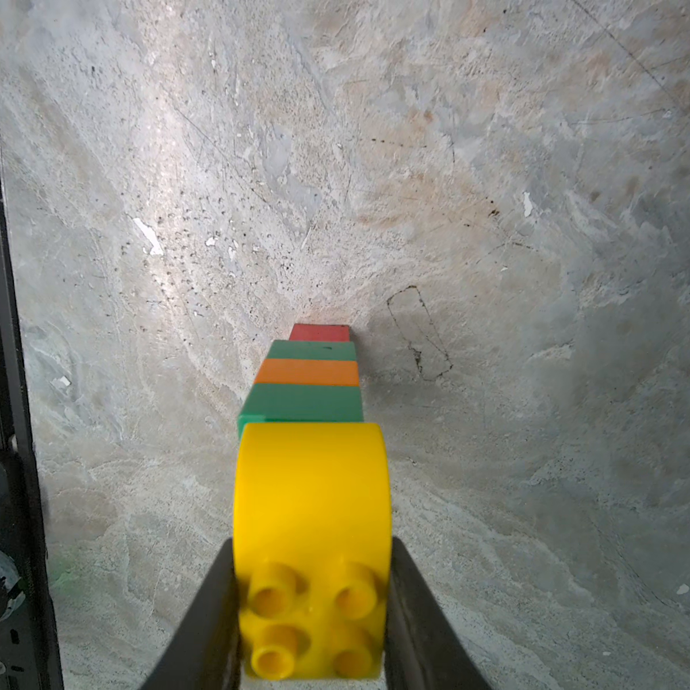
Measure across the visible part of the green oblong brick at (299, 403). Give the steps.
Actual span ≈ 3.3 cm
Edges: (241, 411), (360, 396)
Span in the image = √((360 − 241)² + (411 − 396)²) = 120 px
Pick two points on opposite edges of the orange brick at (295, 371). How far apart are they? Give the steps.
Actual span ≈ 3.1 cm
Edges: (258, 371), (358, 373)
Span in the image = √((358 − 258)² + (373 − 371)²) = 100 px
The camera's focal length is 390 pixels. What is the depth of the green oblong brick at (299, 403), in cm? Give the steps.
Depth = focal length × actual span / span in the image = 390 × 3.3 / 120 = 10.7 cm
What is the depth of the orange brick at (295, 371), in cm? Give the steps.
Depth = focal length × actual span / span in the image = 390 × 3.1 / 100 = 12.1 cm
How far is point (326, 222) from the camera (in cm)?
21.2
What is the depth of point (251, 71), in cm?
19.3
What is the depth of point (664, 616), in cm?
27.3
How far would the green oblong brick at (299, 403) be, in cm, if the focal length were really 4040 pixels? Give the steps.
Depth = focal length × actual span / span in the image = 4040 × 3.3 / 120 = 111.1 cm
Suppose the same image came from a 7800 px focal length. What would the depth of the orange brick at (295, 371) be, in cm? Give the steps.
Depth = focal length × actual span / span in the image = 7800 × 3.1 / 100 = 241.8 cm
